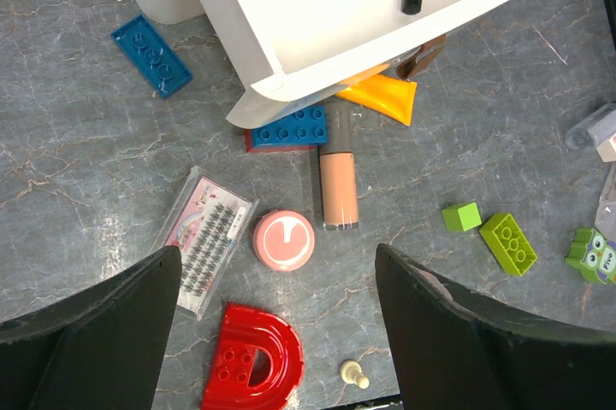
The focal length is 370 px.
(1) Sliding a ruler held flat across the picture from its bottom edge upward, which of the orange tube or the flat lash packet at pixel <207, 240> does the ruler reach first?
Solution: the flat lash packet
(2) Suppose the orange tube gets towed away from the flat lash packet at pixel <207, 240>. Which side of the orange tube is at the back, left or right?
Solution: left
(3) Which way should the gripper move sideways to bump into the orange tube, right or left, from the camera's view?
Solution: right
(4) Coming at the flat lash packet at pixel <207, 240> from the side nearest the gripper: is that from the left or right in the image?
Solution: right
